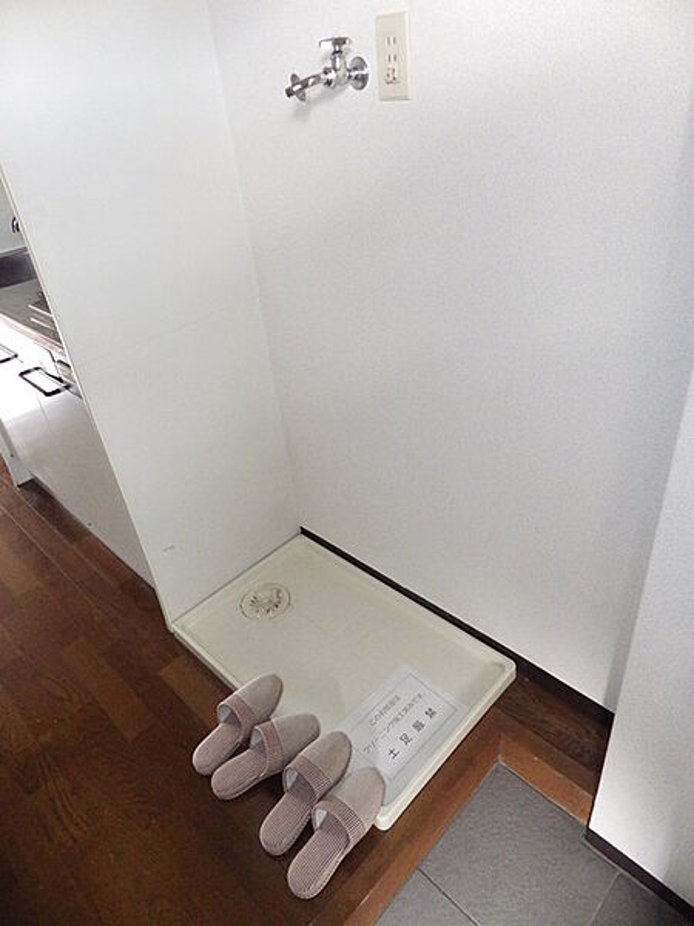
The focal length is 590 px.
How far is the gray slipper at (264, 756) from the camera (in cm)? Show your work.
Edges: (220, 799), (308, 714)
Physical size parallel to the image plane ~ 27.8 cm
Size in pixels = sqrt((308 - 220)**2 + (799 - 714)**2) = 122 px
Distance = focal length * physical size / size in pixels = 590 * 27.8 / 122 = 134.4 cm
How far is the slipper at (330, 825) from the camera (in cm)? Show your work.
Edges: (379, 771), (289, 888)
Physical size parallel to the image plane ~ 29.6 cm
Size in pixels = sqrt((379 - 289)**2 + (888 - 771)**2) = 148 px
Distance = focal length * physical size / size in pixels = 590 * 29.6 / 148 = 118.0 cm
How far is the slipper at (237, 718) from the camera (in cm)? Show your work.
Edges: (280, 677), (193, 767)
Physical size parallel to the image plane ~ 29.7 cm
Size in pixels = sqrt((280 - 193)**2 + (767 - 677)**2) = 125 px
Distance = focal length * physical size / size in pixels = 590 * 29.7 / 125 = 140.2 cm
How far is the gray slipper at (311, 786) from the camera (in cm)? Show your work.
Edges: (344, 734), (262, 847)
Physical size parallel to the image plane ~ 29.7 cm
Size in pixels = sqrt((344 - 262)**2 + (847 - 734)**2) = 140 px
Distance = focal length * physical size / size in pixels = 590 * 29.7 / 140 = 125.2 cm
